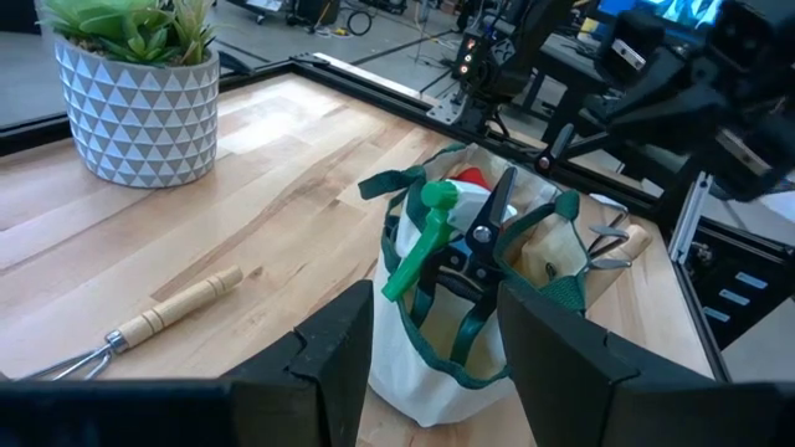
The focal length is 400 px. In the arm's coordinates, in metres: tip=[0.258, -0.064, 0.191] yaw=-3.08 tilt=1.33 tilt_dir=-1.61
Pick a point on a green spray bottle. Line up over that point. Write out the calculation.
Green spray bottle: pixel (429, 230)
Spot straight below the gripper: below the image
Offset right in the image ≈ 0.022 m
Offset up in the image ≈ 0.102 m
Image right, in the arm's axes = (cos(yaw), sin(yaw)) = (cos(-3.08), sin(-3.08)) = (-0.998, -0.062)
Image up, in the arm's axes = (-sin(yaw), cos(yaw)) = (0.062, -0.998)
Move = offset right × image right + offset up × image up = 0.022 × (-0.998, -0.062) + 0.102 × (0.062, -0.998) = (-0.016, -0.103) m
Goal = tip + move = (0.258, -0.064) + (-0.016, -0.103) = (0.242, -0.167) m
Length of the move = √((-0.016)² + (-0.103)²) = 0.104 m
Lined up to begin with (within 0.02 m)? 0.104 ≥ 0.02, so no
